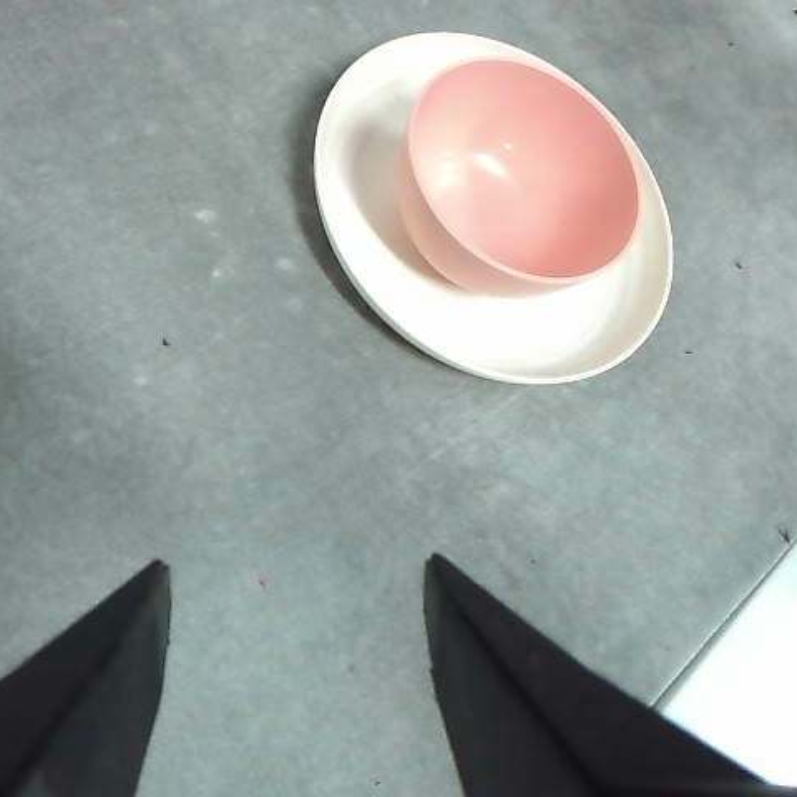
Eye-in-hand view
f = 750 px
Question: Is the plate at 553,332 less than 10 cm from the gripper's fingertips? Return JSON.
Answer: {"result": false}

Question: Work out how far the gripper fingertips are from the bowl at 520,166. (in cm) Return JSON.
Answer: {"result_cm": 34.4}

